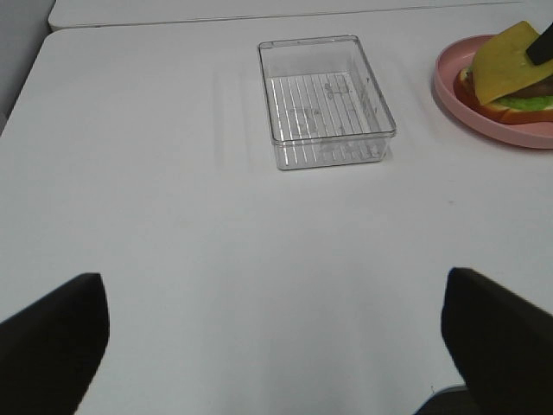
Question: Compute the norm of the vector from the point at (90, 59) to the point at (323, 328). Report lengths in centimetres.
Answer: It's about 50.5 centimetres.

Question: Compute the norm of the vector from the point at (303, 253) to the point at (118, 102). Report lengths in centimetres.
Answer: It's about 32.6 centimetres.

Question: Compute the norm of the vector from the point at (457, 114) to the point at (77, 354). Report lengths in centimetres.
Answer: It's about 51.0 centimetres.

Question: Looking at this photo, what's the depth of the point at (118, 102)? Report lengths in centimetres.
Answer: The point at (118, 102) sits about 55.9 centimetres away.

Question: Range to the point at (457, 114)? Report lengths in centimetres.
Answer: Roughly 51.8 centimetres.

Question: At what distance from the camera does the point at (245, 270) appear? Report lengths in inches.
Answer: 15.6 inches or so.

